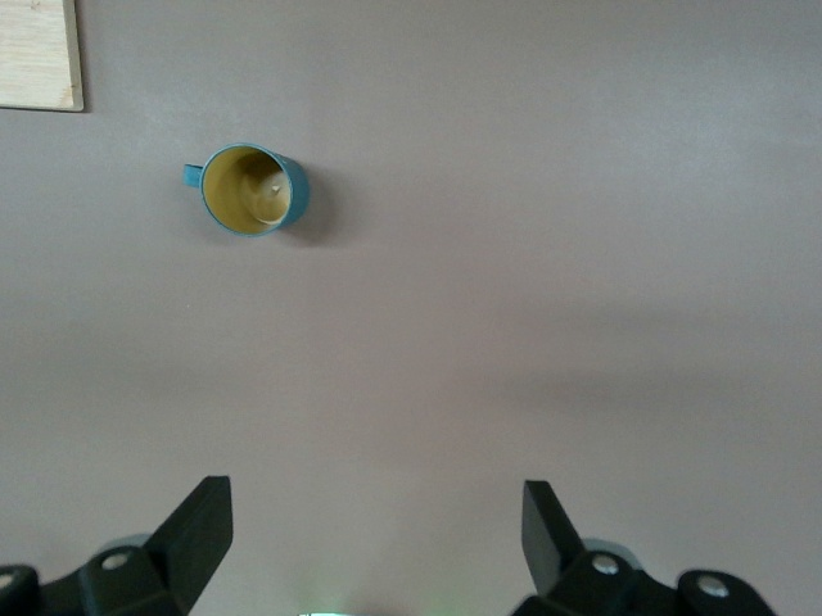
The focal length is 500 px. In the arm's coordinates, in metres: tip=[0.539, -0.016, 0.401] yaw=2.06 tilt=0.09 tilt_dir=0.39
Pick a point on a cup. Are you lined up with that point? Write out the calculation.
Cup: at (252, 186)
Where the gripper would land: (404, 290)
Gap right in the picture: about -0.161 m
Gap up in the picture: about 0.114 m
Picture right, in the arm's axes = (cos(yaw), sin(yaw)) = (cos(2.06), sin(2.06)) = (-0.470, 0.883)
Picture up, in the arm's axes = (-sin(yaw), cos(yaw)) = (-0.883, -0.470)
Move = gap right * picture right + gap up * picture up = -0.161 * (-0.470, 0.883) + 0.114 * (-0.883, -0.470) = (-0.025, -0.196) m
Goal = tip + move = (0.539, -0.016) + (-0.025, -0.196) = (0.514, -0.212) m
Distance to move = sqrt((-0.025)^2 + (-0.196)^2) = 0.198 m
Lined up (within 0.02 m)? 0.198 >= 0.02, so no
